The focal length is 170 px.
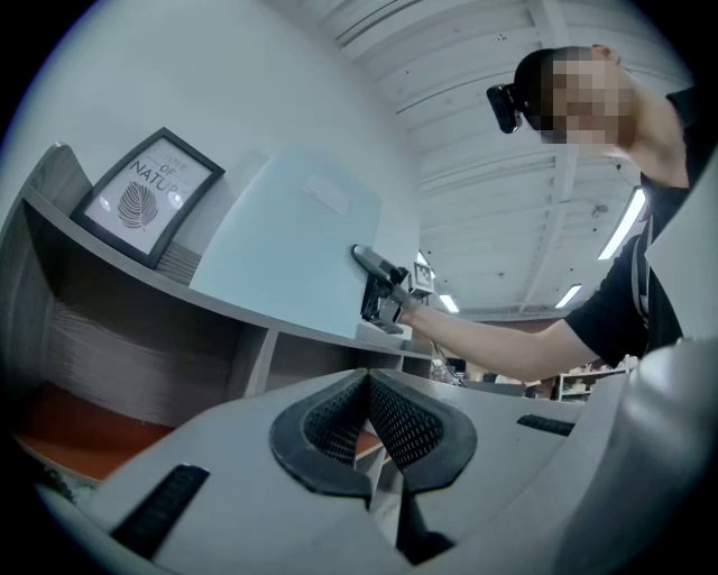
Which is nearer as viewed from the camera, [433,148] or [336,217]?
[336,217]

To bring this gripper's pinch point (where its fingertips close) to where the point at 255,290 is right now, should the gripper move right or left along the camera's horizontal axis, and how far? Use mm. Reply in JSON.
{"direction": "left", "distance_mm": 137}

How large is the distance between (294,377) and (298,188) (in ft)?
1.152

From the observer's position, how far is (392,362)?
0.382 m

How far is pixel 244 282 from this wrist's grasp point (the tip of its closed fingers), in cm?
17.2

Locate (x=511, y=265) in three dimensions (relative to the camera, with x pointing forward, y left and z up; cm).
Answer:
(238.4, -259.2, 35.1)

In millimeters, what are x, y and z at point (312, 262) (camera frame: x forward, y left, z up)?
(244, 73, 35)

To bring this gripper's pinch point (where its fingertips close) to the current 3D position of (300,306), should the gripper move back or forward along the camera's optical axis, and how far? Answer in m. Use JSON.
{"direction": "forward", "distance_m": 0.113}

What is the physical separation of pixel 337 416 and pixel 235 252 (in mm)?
202

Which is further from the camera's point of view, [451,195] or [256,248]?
[451,195]

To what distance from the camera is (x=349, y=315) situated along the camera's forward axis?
0.279 m

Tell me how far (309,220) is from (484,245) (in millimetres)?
2724

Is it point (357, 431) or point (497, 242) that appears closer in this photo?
point (357, 431)

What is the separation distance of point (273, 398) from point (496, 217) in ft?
8.089

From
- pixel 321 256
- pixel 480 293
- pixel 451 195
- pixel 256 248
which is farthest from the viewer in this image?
pixel 480 293

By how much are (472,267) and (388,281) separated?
10.316ft

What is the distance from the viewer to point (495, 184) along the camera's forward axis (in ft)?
4.254

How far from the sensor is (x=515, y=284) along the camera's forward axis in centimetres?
289.6

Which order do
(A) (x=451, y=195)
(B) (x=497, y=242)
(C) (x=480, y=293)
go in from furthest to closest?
1. (C) (x=480, y=293)
2. (B) (x=497, y=242)
3. (A) (x=451, y=195)

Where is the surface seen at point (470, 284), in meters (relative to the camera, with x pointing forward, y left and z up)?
(3.342, -2.375, 0.024)

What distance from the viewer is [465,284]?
11.140 ft

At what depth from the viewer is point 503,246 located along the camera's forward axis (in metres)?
2.055

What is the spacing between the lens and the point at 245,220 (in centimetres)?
18.4

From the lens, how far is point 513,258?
2219 mm

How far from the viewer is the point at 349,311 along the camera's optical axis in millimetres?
280

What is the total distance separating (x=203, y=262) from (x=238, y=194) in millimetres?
170

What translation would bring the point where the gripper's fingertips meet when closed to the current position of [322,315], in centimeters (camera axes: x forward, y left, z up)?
(13.5, 6.6, 1.0)
